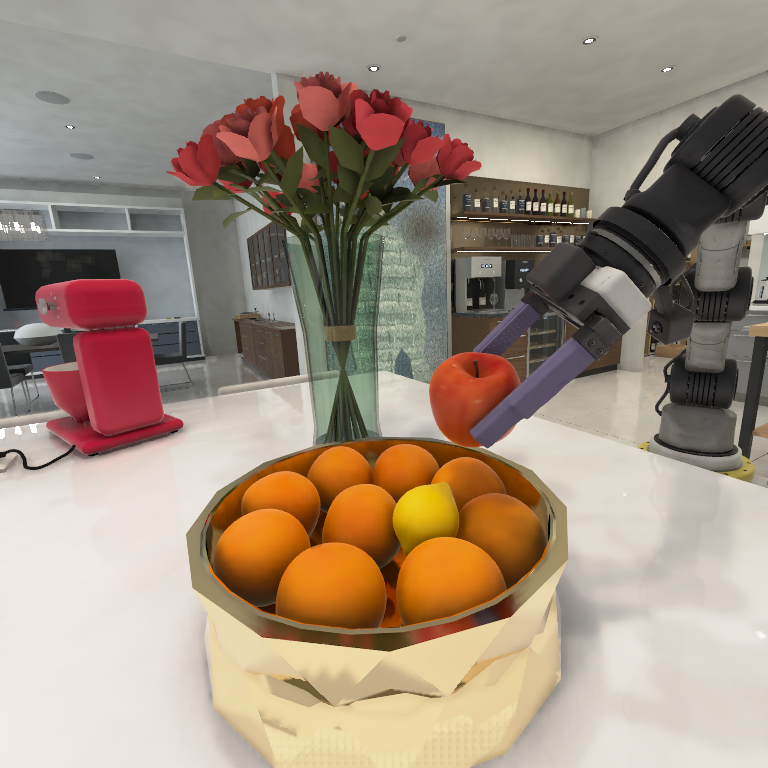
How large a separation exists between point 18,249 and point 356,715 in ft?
30.123

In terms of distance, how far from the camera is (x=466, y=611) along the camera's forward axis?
9.65 inches

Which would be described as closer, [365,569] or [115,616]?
[365,569]

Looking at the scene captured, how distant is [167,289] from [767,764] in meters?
9.308

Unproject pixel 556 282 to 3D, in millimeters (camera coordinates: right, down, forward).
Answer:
(122, -72, 287)

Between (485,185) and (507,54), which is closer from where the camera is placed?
(507,54)

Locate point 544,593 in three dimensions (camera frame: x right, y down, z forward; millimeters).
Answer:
(108, 140, 272)

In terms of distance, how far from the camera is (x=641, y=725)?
277 mm

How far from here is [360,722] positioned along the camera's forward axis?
247 mm

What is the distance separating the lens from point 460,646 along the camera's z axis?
0.237m

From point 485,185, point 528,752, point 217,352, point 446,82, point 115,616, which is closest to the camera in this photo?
point 528,752

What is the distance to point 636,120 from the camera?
4.856m

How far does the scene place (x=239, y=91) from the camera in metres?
4.215

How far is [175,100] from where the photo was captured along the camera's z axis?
4.339 metres

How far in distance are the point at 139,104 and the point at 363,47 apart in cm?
280.6

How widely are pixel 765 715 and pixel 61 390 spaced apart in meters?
1.154

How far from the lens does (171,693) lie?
0.316 metres

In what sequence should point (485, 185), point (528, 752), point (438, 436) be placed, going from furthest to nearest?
point (485, 185) → point (438, 436) → point (528, 752)

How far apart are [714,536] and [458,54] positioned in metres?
4.028

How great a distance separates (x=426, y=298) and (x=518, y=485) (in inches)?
166.72

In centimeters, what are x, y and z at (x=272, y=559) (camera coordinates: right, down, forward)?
(-8.7, 13.7, 31.8)

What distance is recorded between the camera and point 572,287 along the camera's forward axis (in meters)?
0.290

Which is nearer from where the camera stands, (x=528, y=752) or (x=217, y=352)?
(x=528, y=752)
